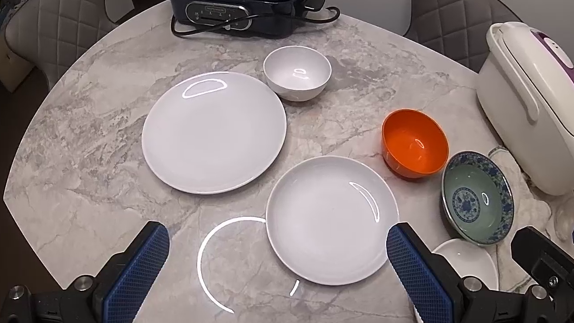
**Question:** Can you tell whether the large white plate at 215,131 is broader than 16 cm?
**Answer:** yes

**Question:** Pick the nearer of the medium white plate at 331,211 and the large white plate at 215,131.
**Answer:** The medium white plate, it seems.

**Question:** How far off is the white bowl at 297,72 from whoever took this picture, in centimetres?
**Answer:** Approximately 46 cm.

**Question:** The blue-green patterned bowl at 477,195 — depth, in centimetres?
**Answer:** About 35 cm from the camera.

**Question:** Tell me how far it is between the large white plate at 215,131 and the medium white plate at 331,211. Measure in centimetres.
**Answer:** Roughly 21 cm.

